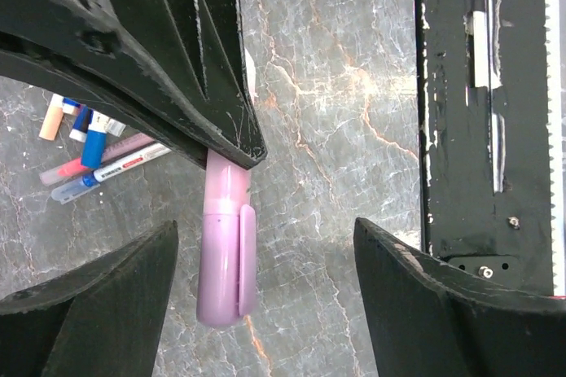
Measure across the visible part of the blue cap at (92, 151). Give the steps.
Real size: about 3.0 cm
Opposite edges: (89, 167), (97, 132)
Size in pixels = sqrt((97 - 89)^2 + (167 - 132)^2) = 36 px
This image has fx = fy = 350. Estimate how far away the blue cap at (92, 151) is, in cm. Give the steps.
Distance from the camera = focal length * real size / size in pixels = 350 * 3.0 / 36 = 29.2 cm
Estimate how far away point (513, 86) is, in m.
0.321
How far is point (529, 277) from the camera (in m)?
0.322
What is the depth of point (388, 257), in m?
0.104
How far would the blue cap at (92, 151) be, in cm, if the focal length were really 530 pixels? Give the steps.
Distance from the camera = focal length * real size / size in pixels = 530 * 3.0 / 36 = 44.2 cm
